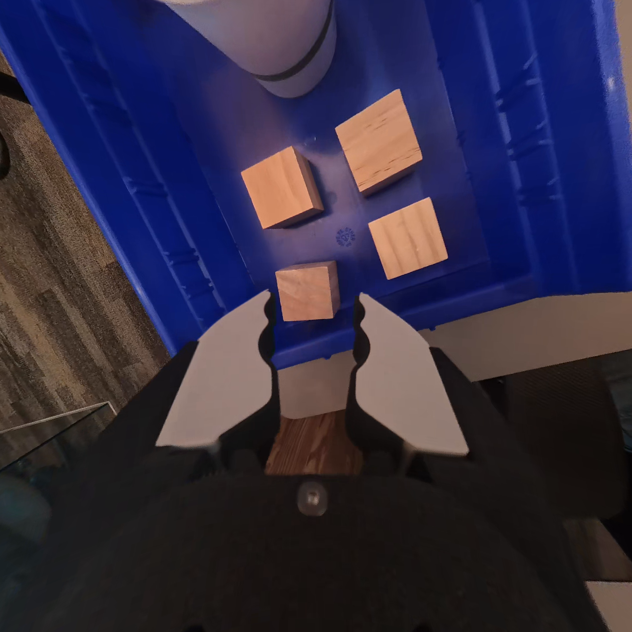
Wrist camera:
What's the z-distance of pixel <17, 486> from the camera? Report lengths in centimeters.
124.0 centimeters or so.
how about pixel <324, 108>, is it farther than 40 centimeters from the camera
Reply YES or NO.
NO.
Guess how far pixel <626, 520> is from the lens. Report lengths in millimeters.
I'd say 340 millimeters.
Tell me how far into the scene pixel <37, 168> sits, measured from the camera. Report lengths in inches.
Roughly 44.8 inches.
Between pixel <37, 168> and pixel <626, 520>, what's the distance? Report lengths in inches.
About 78.5 inches, straight-line.
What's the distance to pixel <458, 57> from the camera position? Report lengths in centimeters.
It's 14.4 centimeters away.
